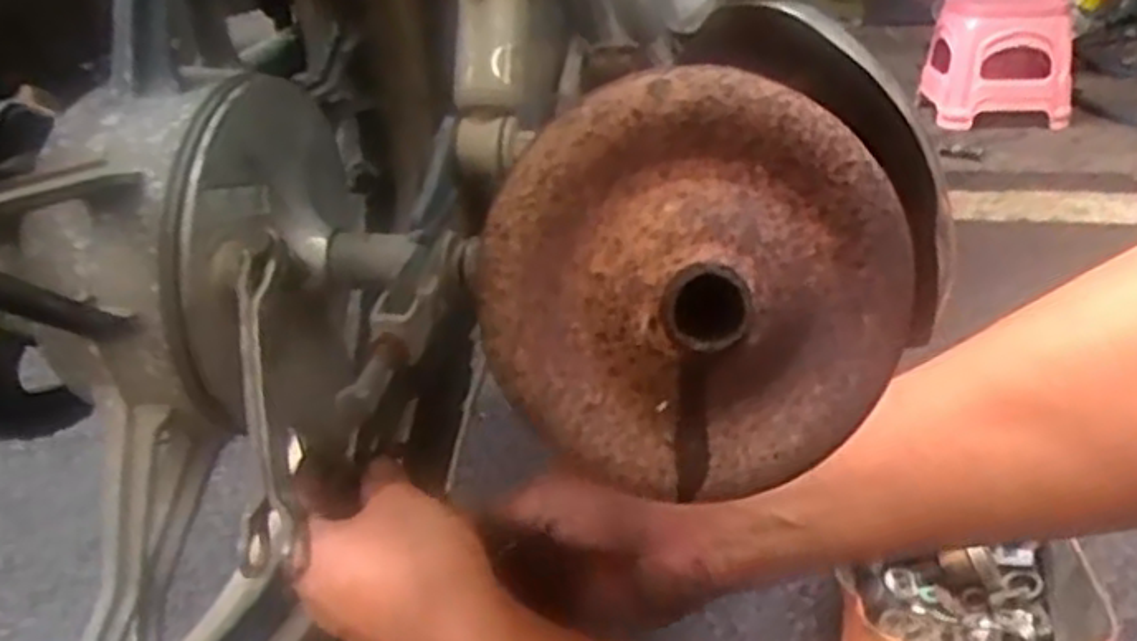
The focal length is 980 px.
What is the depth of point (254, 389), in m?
0.33
